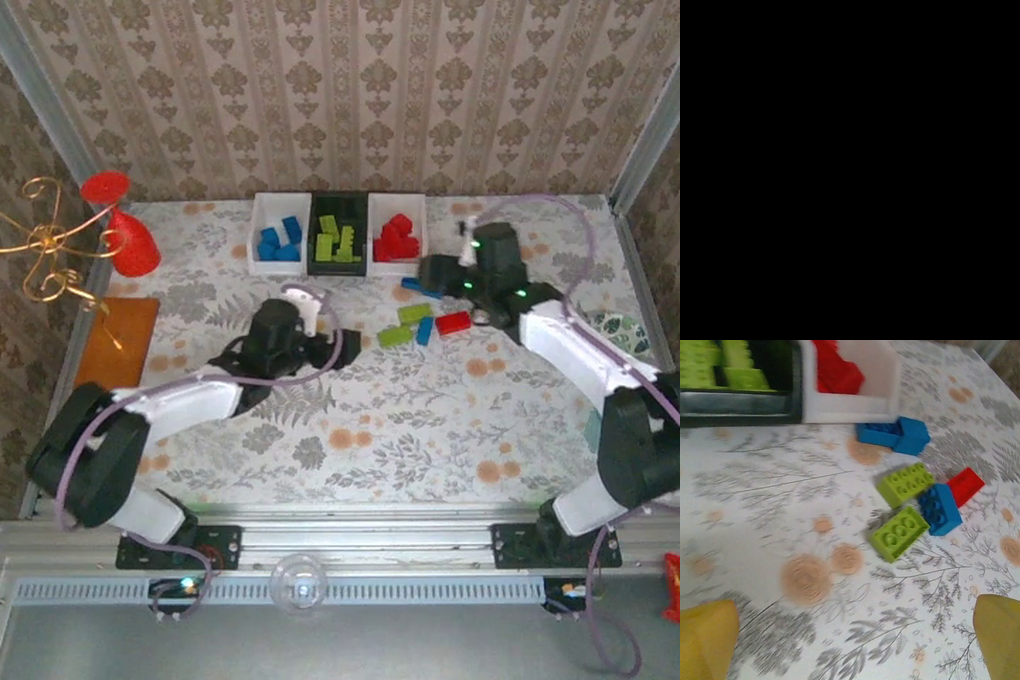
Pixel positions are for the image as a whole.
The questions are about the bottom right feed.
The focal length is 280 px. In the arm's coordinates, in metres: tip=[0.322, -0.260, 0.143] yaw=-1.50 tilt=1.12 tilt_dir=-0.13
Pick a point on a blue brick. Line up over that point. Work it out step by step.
Blue brick: at (940, 509)
Where the gripper would land: (787, 660)
Offset right in the image ≈ 0.132 m
Offset up in the image ≈ 0.139 m
Image right, in the arm's axes = (cos(yaw), sin(yaw)) = (cos(-1.50), sin(-1.50)) = (0.071, -0.997)
Image up, in the arm's axes = (-sin(yaw), cos(yaw)) = (0.997, 0.071)
Move = offset right * image right + offset up * image up = 0.132 * (0.071, -0.997) + 0.139 * (0.997, 0.071) = (0.148, -0.122) m
Goal = tip + move = (0.322, -0.260) + (0.148, -0.122) = (0.470, -0.382) m
Distance to move = sqrt(0.148^2 + (-0.122)^2) = 0.192 m
Already lined up (within 0.02 m)? 0.192 >= 0.02, so no
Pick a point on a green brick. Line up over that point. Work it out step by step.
Green brick: at (906, 483)
Where the gripper would land: (787, 660)
Offset right in the image ≈ 0.100 m
Offset up in the image ≈ 0.168 m
Image right, in the arm's axes = (cos(yaw), sin(yaw)) = (cos(-1.50), sin(-1.50)) = (0.071, -0.997)
Image up, in the arm's axes = (-sin(yaw), cos(yaw)) = (0.997, 0.071)
Move = offset right * image right + offset up * image up = 0.100 * (0.071, -0.997) + 0.168 * (0.997, 0.071) = (0.175, -0.088) m
Goal = tip + move = (0.322, -0.260) + (0.175, -0.088) = (0.497, -0.348) m
Distance to move = sqrt(0.175^2 + (-0.088)^2) = 0.196 m
Already lined up (within 0.02 m)? 0.196 >= 0.02, so no
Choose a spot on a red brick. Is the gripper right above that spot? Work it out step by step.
Red brick: at (966, 486)
Where the gripper would land: (787, 660)
Offset right in the image ≈ 0.184 m
Offset up in the image ≈ 0.188 m
Image right, in the arm's axes = (cos(yaw), sin(yaw)) = (cos(-1.50), sin(-1.50)) = (0.071, -0.997)
Image up, in the arm's axes = (-sin(yaw), cos(yaw)) = (0.997, 0.071)
Move = offset right * image right + offset up * image up = 0.184 * (0.071, -0.997) + 0.188 * (0.997, 0.071) = (0.200, -0.170) m
Goal = tip + move = (0.322, -0.260) + (0.200, -0.170) = (0.522, -0.430) m
Distance to move = sqrt(0.200^2 + (-0.170)^2) = 0.262 m
Lined up (within 0.02 m)? 0.262 >= 0.02, so no
